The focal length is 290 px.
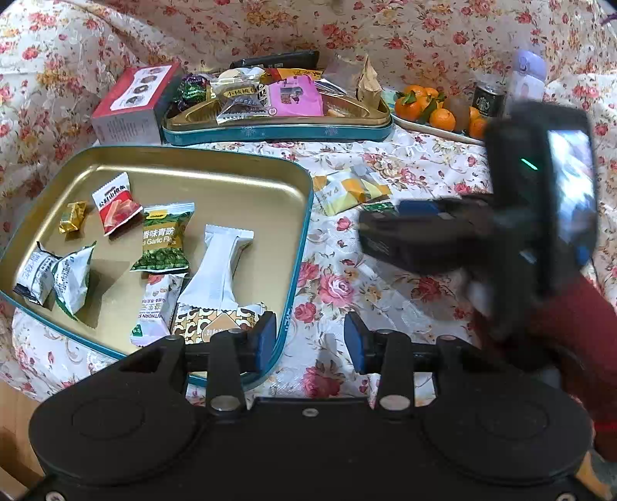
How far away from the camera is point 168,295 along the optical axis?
7.44 inches

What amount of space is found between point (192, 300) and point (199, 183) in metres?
0.148

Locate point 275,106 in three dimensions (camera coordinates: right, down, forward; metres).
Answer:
(-0.044, -0.178, 0.321)

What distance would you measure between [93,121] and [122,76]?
11.7 cm

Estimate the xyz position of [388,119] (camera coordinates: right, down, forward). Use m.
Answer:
(0.101, -0.175, 0.344)

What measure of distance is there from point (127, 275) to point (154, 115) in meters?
0.205

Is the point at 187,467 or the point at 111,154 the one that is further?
the point at 111,154

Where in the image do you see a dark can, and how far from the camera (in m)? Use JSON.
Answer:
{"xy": [488, 100], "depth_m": 0.384}

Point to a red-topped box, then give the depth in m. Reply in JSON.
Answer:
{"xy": [131, 100], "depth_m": 0.282}

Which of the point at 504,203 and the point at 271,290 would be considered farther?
the point at 271,290

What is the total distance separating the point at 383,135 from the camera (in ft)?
1.133

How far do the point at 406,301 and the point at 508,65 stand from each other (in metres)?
0.476

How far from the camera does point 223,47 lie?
0.384m

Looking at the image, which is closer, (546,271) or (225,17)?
(546,271)

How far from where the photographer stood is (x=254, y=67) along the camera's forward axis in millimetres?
378

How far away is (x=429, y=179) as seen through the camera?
32.3 cm

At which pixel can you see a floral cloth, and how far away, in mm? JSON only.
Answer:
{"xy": [386, 293], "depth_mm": 228}

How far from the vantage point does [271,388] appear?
17.7 cm

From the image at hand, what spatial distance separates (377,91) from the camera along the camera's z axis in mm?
335

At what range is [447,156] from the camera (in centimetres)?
34.9
